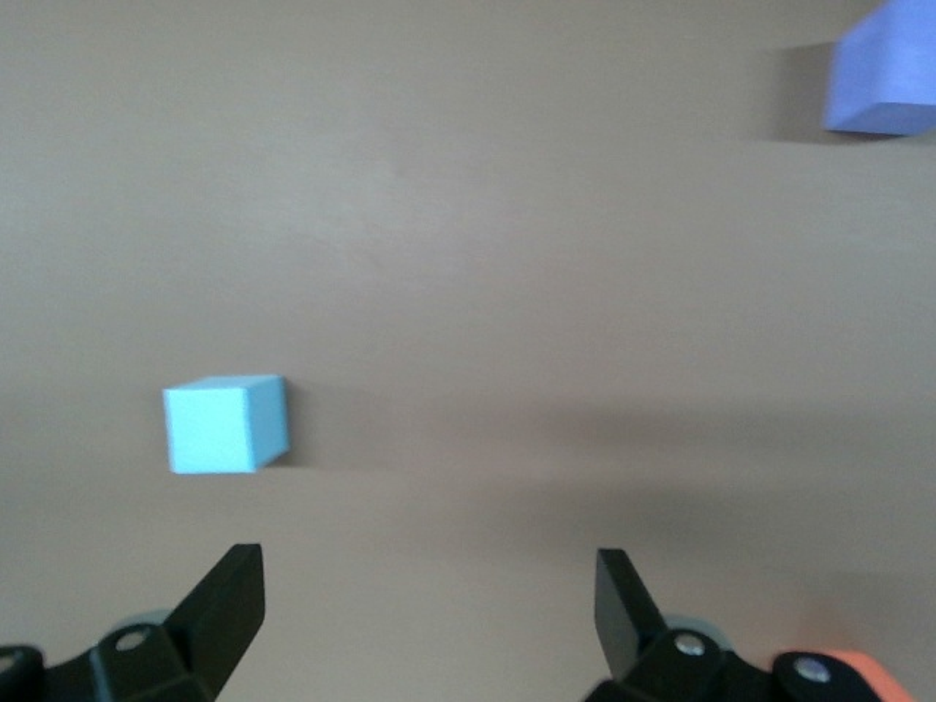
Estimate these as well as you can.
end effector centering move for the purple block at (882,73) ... right by 26.0cm, then up by 20.6cm
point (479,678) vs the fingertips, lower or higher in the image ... lower
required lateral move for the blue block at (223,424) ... left
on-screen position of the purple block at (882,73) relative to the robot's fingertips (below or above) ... above
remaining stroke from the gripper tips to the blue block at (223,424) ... 23.0cm
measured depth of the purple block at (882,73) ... 33.8cm
